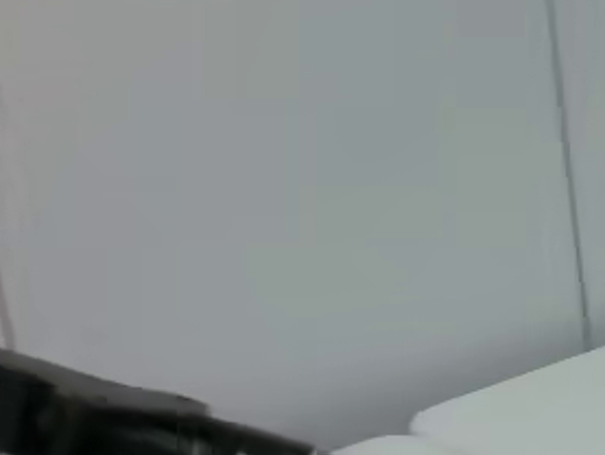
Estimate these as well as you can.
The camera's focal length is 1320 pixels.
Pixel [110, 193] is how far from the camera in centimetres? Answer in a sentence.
It's roughly 83.5 centimetres from the lens.
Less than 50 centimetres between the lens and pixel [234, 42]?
no
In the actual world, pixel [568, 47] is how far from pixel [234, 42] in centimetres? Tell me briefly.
24.9 centimetres
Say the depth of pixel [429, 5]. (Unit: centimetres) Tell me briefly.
Around 88.9 centimetres.
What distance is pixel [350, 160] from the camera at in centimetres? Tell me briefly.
Somewhere near 88.8 centimetres.
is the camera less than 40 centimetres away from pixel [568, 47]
no
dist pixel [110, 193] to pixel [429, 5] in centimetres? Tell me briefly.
Close to 24.5 centimetres.
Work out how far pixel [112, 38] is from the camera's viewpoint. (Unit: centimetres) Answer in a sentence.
I'd say 81.9 centimetres.
